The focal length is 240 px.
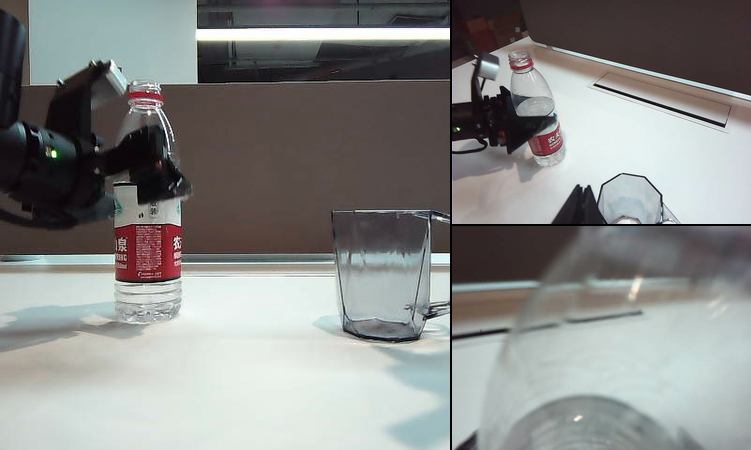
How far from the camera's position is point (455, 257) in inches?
15.07

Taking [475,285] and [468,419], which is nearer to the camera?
[468,419]

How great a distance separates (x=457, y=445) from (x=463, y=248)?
0.991ft

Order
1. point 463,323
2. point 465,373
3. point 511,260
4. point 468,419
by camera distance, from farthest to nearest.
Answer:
1. point 511,260
2. point 463,323
3. point 465,373
4. point 468,419

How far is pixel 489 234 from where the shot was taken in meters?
0.384

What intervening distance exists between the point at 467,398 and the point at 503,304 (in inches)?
7.88

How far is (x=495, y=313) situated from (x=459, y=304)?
0.060m

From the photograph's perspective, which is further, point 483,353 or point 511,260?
point 511,260

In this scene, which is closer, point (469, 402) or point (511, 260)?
point (469, 402)

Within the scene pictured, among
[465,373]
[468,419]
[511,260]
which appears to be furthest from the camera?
[511,260]

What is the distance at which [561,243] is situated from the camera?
0.455m

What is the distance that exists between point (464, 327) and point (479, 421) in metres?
0.165

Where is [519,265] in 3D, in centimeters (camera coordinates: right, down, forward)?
(-14.7, -13.1, 44.2)

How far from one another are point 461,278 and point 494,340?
0.156 metres

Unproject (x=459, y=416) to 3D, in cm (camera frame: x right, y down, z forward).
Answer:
(-13.4, 7.4, 22.9)

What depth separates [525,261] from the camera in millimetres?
442

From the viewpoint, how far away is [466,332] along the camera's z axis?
1.095 feet

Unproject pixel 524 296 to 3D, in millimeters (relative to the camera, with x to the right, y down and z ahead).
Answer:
(-141, -75, 443)

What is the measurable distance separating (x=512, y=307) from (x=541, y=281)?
110 mm

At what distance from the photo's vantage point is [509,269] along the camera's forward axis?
43.7cm

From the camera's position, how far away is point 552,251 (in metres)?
0.454

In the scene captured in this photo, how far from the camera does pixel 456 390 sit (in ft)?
0.833

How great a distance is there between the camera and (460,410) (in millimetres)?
234
